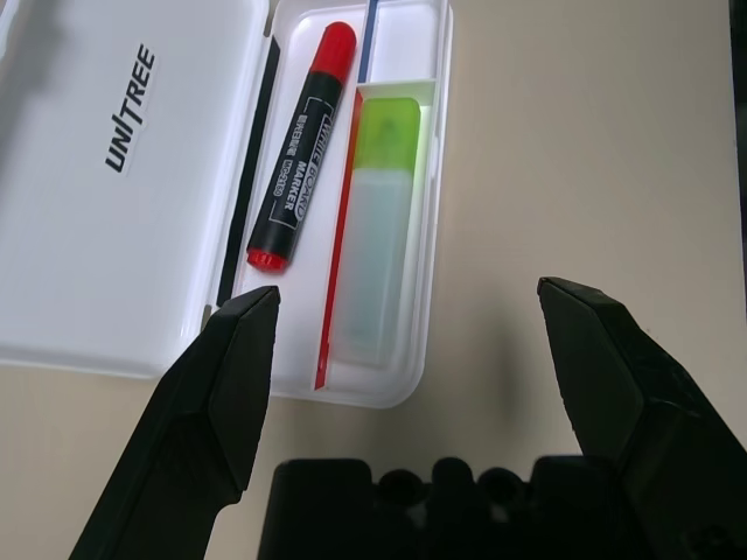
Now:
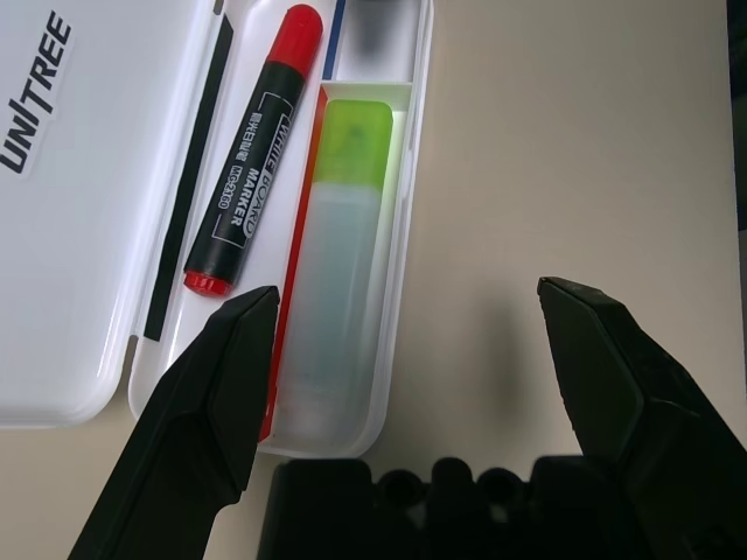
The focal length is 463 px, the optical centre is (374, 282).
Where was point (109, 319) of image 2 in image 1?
[188, 291]
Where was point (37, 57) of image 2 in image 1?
[131, 81]
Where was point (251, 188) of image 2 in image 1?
[300, 178]
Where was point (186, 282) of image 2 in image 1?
[248, 260]
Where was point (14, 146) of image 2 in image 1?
[116, 151]
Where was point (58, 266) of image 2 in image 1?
[149, 247]
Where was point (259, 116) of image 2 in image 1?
[305, 117]
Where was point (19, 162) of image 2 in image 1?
[119, 163]
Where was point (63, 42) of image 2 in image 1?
[149, 67]
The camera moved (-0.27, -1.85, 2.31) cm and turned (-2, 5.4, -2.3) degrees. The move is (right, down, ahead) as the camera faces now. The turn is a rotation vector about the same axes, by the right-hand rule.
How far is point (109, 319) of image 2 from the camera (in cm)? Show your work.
Match in image 1: (188, 291)
Lens distortion: small
Without the rotation = (188, 291) rotated by (2, -5.4, 2.3) degrees = (135, 266)
Disparity in y = 266 − 319 = -53 px
Pixels from centre = 266 − 282 = -16 px
Depth = (focal length × move down − pixels from centre × move ahead) ÷ disparity = (463 × (-1.85) − (-16) × 2.31) ÷ (-53) = (-856.55 − (-36.96)) ÷ (-53) = -819.59 ÷ (-53) = 15.5 cm
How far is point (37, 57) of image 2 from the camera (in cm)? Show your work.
Match in image 1: (131, 81)
Lens distortion: small
Without the rotation = (131, 81) rotated by (2, -5.4, 2.3) degrees = (77, 38)
Disparity in x = 77 − 37 = 40 px
Pixels from centre = 77 − 374 = -297 px
Depth = (focal length × move right − pixels from centre × move ahead) ÷ disparity = (463 × (-0.27) − (-297) × 2.31) ÷ 40 = (-125.01 − (-686.07)) ÷ 40 = 561.06 ÷ 40 = 14.0 cm
